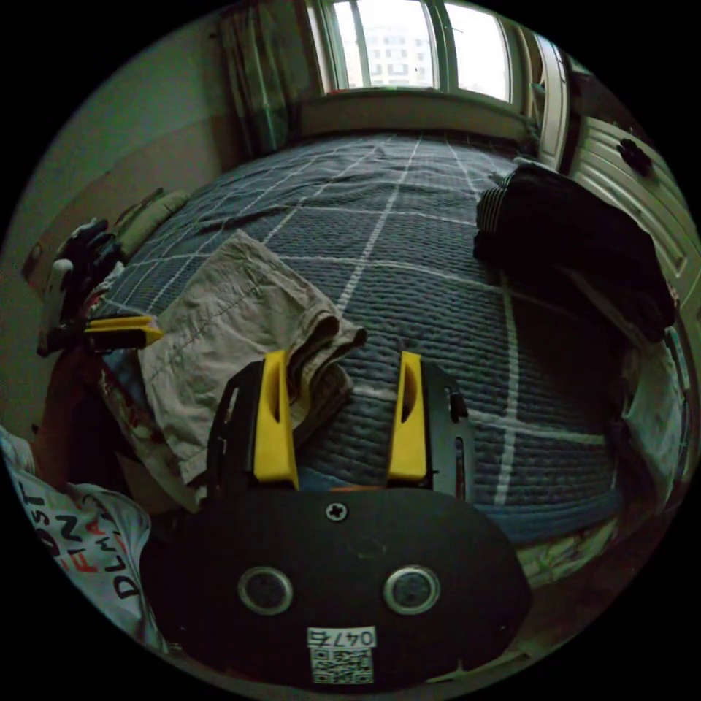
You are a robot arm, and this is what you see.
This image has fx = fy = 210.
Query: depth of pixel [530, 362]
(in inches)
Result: 6.3 in
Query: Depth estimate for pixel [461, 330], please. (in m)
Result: 0.186 m
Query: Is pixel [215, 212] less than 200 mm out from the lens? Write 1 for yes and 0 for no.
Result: 0
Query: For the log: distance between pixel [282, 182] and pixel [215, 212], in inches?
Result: 8.9 in
